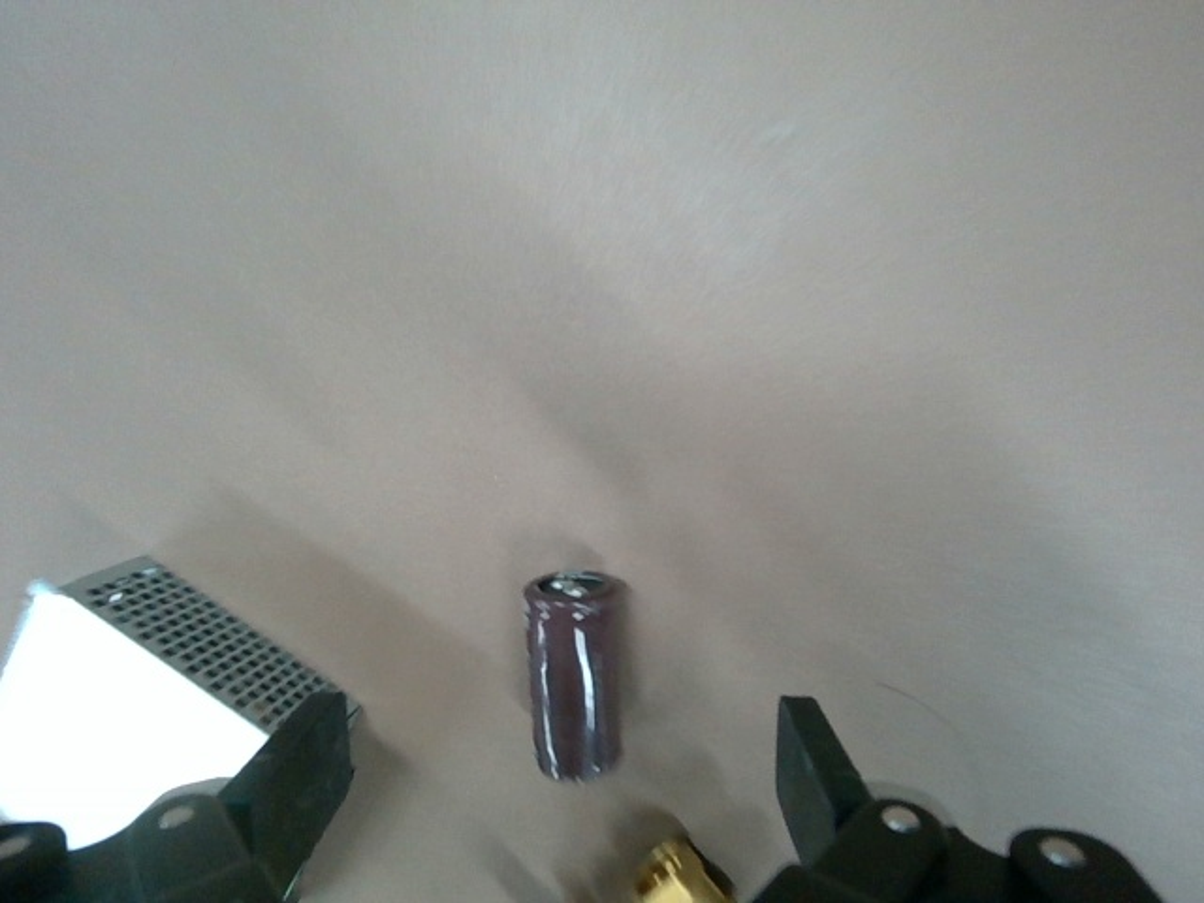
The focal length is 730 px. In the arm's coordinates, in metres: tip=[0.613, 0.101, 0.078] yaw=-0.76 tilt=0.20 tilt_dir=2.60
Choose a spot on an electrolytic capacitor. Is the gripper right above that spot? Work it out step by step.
Electrolytic capacitor: at (570, 676)
Where the gripper would land: (618, 624)
Offset right in the image: about -0.014 m
Offset up in the image: about -0.015 m
Image right, in the arm's axes = (cos(yaw), sin(yaw)) = (cos(-0.76), sin(-0.76)) = (0.725, -0.689)
Image up, in the arm's axes = (-sin(yaw), cos(yaw)) = (0.689, 0.725)
Move = offset right * image right + offset up * image up = -0.014 * (0.725, -0.689) + (-0.015) * (0.689, 0.725) = (-0.020, -0.001) m
New position = tip + move = (0.613, 0.101) + (-0.020, -0.001) = (0.593, 0.100) m
Distance to move = sqrt((-0.020)^2 + (-0.001)^2) = 0.02002 m
Lined up (within 0.02 m)? 0.02002 >= 0.02, so no
